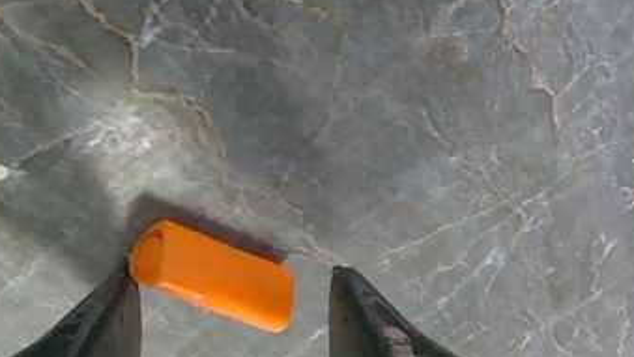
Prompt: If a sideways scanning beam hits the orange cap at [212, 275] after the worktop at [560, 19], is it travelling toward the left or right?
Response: Left

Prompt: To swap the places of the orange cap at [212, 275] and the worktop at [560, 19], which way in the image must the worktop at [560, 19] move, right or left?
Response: Left

